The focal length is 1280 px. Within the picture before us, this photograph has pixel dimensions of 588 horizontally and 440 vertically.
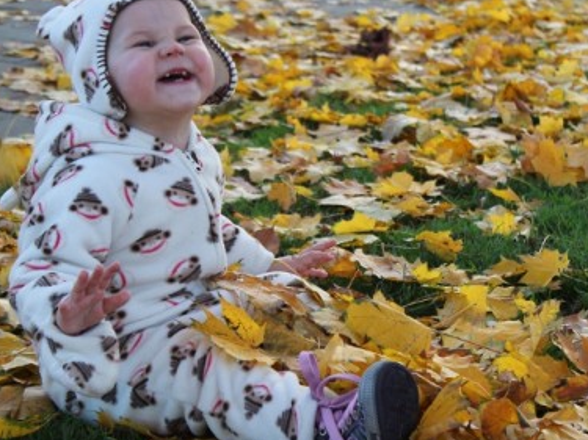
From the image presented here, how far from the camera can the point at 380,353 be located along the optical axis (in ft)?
8.41

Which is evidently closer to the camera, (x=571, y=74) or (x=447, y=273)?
(x=447, y=273)

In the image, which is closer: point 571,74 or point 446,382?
point 446,382

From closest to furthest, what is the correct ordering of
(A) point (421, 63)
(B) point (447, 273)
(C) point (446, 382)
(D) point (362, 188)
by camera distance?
(C) point (446, 382), (B) point (447, 273), (D) point (362, 188), (A) point (421, 63)

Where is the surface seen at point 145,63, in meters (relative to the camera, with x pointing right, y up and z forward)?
(-0.28, 0.30, 2.43)

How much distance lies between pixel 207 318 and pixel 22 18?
5.20 m

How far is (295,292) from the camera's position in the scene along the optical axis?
8.92 feet

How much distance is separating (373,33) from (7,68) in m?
1.79

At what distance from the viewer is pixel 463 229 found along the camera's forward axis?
11.5ft

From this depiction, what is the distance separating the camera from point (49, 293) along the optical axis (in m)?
2.27

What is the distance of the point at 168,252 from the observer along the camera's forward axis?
2473mm

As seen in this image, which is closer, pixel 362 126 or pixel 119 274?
pixel 119 274

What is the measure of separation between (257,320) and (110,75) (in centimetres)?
56

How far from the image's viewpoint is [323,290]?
9.69ft

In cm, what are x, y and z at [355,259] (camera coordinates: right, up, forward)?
(15, -10, 320)

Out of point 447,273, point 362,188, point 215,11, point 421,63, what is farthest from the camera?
point 215,11

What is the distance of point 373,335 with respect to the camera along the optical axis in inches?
100

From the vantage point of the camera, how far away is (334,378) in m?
2.33

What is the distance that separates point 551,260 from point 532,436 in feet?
3.01

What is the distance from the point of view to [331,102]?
5.22 meters

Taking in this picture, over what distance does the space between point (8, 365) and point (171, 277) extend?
1.51 ft

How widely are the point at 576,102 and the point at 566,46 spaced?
1.61m

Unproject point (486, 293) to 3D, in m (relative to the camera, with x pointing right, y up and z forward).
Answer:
(0.44, -0.17, 2.92)
